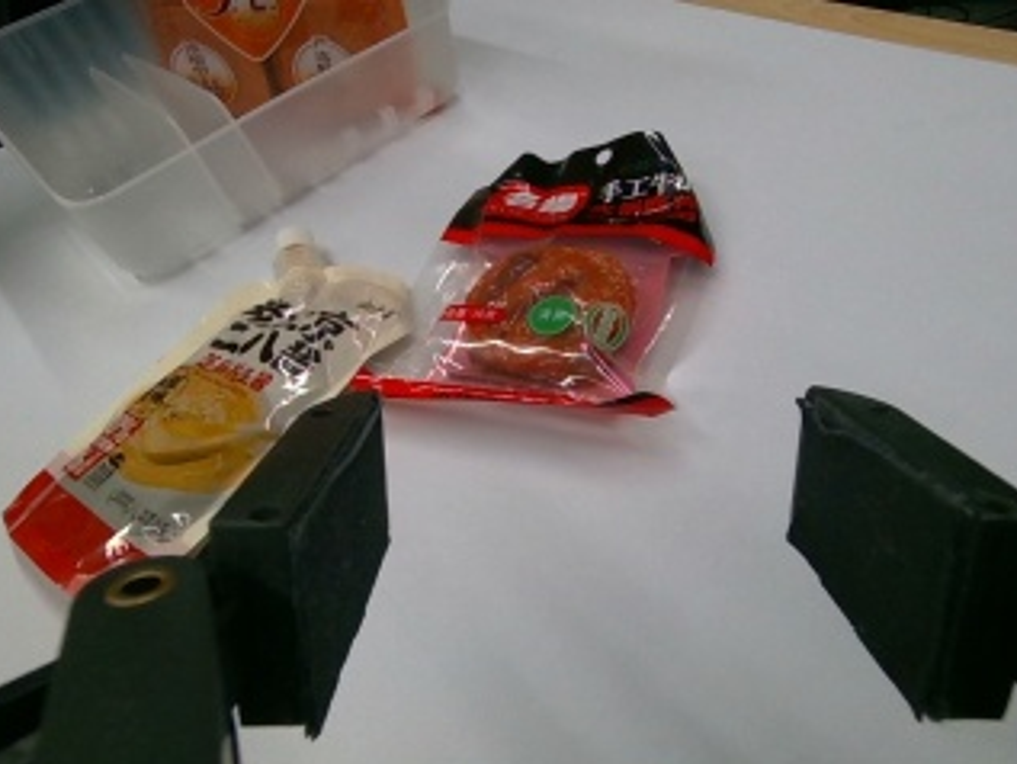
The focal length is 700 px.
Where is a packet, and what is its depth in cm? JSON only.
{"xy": [120, 505], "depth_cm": 23.0}
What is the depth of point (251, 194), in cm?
34.8
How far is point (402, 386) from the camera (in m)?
0.247
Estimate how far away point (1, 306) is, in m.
0.355
